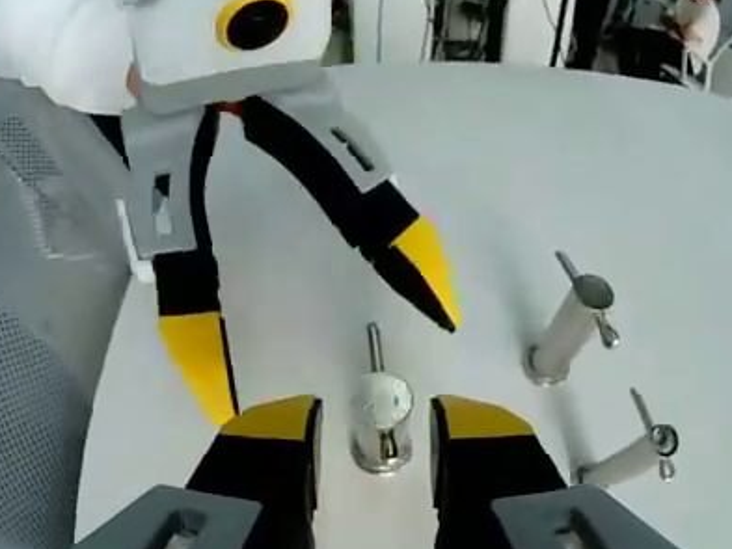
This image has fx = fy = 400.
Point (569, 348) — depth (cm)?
15.8 centimetres

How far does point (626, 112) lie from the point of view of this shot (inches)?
15.6 inches

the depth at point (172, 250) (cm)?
12.6 centimetres

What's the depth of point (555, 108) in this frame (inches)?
15.2 inches

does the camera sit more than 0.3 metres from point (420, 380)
No

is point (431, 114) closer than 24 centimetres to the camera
No

